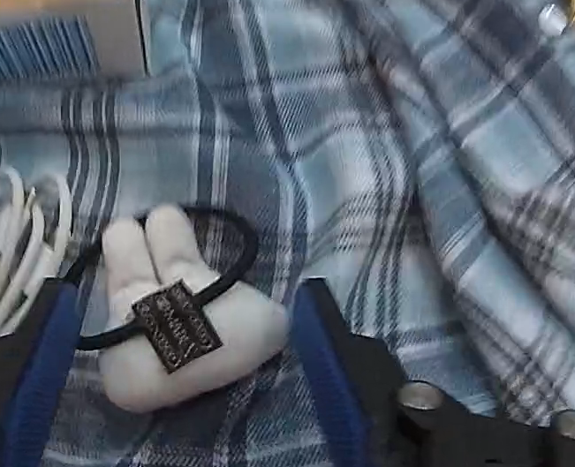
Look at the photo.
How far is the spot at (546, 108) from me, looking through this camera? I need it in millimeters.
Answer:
163 millimeters.
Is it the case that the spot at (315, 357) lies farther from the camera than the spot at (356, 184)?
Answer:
No.
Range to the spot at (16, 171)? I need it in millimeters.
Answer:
145 millimeters.
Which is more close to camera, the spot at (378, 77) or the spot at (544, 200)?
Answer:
The spot at (544, 200).
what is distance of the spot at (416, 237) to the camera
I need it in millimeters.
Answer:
163 millimeters.
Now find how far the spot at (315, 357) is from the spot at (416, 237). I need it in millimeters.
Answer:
73 millimeters.
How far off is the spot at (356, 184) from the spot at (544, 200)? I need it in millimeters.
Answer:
58 millimeters.
